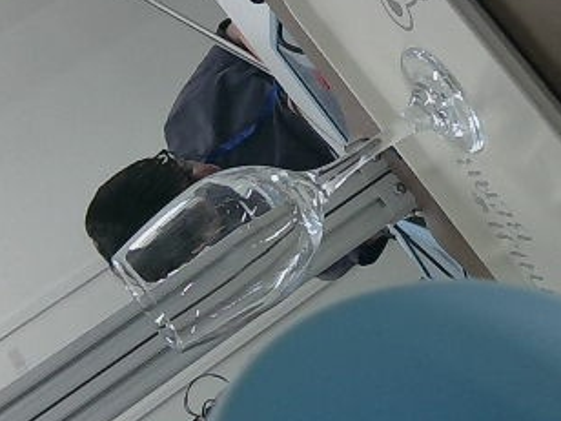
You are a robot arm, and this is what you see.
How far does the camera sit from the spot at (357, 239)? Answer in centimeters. 64.3
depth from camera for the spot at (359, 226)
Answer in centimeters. 64.2
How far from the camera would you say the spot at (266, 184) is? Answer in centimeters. 44.0
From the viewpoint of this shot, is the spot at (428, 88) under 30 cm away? No.
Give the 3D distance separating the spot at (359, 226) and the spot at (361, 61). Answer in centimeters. 13.6
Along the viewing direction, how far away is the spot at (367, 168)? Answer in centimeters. 64.7
